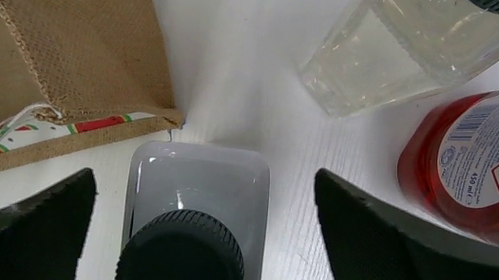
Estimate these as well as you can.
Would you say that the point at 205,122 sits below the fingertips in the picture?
no

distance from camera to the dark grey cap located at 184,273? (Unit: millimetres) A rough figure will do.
94

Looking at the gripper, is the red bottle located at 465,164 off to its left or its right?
right

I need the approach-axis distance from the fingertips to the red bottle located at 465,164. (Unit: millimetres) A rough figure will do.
26

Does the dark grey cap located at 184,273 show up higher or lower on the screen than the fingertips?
lower

